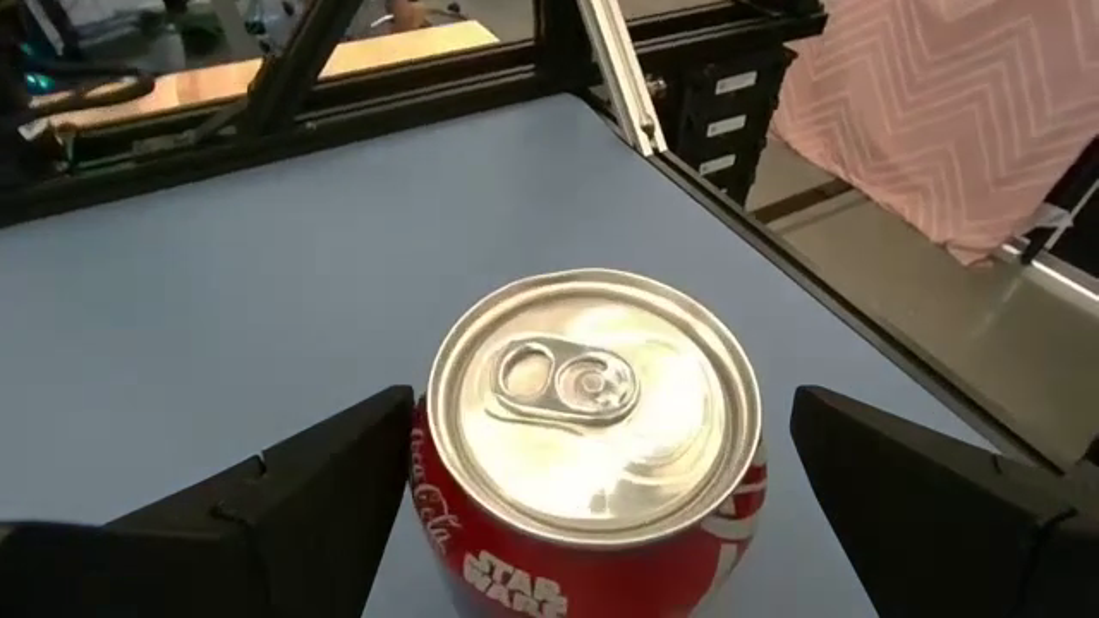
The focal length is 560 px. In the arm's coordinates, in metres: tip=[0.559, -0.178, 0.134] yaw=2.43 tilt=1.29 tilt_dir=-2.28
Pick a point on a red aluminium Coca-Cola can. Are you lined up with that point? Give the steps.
Red aluminium Coca-Cola can: pixel (589, 474)
Going straight down, the gripper lands at: (605, 411)
Error right in the picture ≈ -0.004 m
Error up in the picture ≈ -0.022 m
Picture right, in the arm's axes = (cos(yaw), sin(yaw)) = (cos(2.43), sin(2.43)) = (-0.757, 0.653)
Picture up, in the arm's axes = (-sin(yaw), cos(yaw)) = (-0.653, -0.757)
Move = error right * picture right + error up * picture up = -0.004 * (-0.757, 0.653) + (-0.022) * (-0.653, -0.757) = (0.017, 0.014) m
Goal = tip + move = (0.559, -0.178) + (0.017, 0.014) = (0.576, -0.164) m
Distance to move = sqrt(0.017^2 + 0.014^2) = 0.022 m
Lined up (within 0.02 m)? 0.022 >= 0.02, so no
